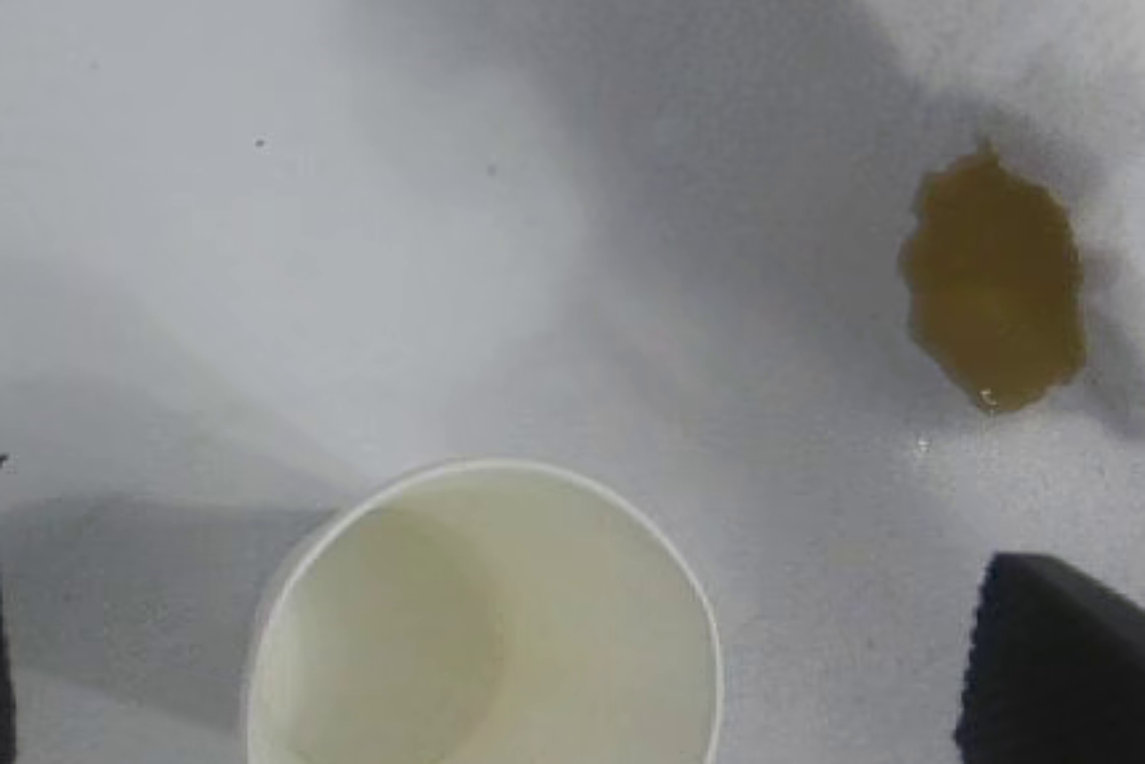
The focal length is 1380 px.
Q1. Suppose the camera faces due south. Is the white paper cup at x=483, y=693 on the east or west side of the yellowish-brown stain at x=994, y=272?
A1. East

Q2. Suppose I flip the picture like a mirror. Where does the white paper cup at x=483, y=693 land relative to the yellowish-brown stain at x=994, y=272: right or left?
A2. Right

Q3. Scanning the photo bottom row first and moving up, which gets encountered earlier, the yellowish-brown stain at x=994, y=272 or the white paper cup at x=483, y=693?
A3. The white paper cup

